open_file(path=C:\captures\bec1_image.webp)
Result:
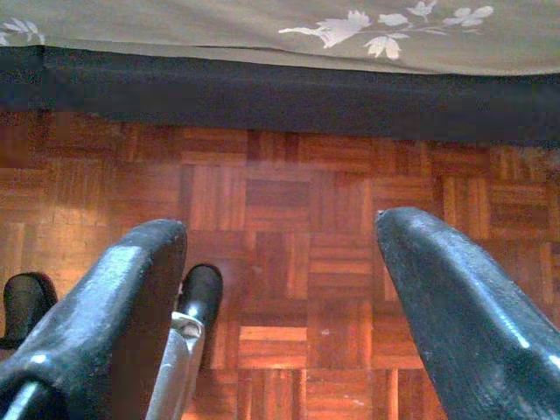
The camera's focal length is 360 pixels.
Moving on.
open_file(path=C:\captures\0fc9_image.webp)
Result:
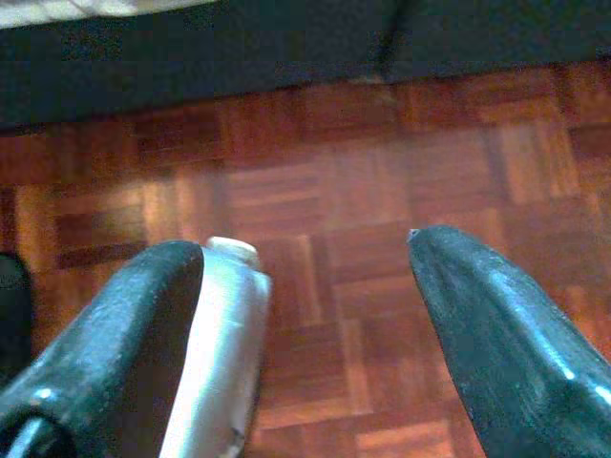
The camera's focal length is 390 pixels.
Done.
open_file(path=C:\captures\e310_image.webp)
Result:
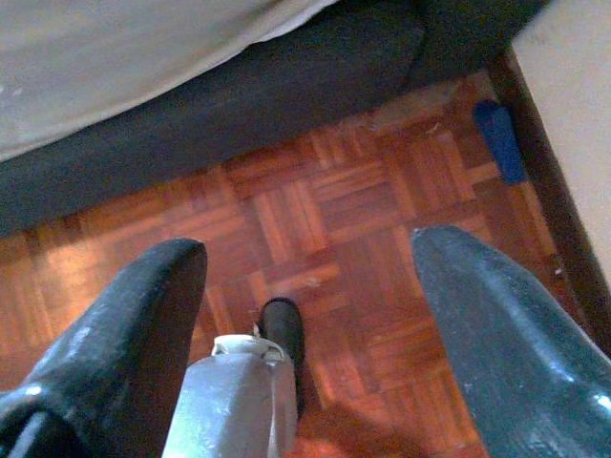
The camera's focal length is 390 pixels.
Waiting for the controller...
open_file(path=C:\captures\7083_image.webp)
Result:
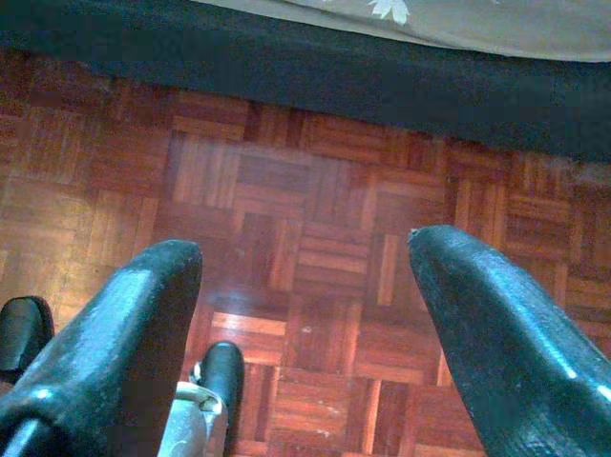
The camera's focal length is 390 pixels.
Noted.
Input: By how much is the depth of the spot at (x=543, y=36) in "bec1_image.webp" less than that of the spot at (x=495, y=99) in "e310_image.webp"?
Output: 0.267 m
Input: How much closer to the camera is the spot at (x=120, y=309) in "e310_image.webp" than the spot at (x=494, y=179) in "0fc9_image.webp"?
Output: 0.524 m
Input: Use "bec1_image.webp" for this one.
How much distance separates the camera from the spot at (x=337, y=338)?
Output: 0.682 m
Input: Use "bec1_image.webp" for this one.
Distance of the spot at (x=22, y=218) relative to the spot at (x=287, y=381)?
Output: 0.585 m
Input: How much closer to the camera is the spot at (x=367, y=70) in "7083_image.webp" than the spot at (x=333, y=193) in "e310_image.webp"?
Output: 0.141 m
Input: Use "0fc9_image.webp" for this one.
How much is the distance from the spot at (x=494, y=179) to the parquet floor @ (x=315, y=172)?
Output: 0.278 m
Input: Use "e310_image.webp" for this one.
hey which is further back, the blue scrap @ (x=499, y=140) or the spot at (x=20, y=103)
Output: the blue scrap @ (x=499, y=140)
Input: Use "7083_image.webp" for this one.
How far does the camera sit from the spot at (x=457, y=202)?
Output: 0.729 m
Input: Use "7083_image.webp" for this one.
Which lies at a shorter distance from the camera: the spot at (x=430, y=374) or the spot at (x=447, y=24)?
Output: the spot at (x=447, y=24)
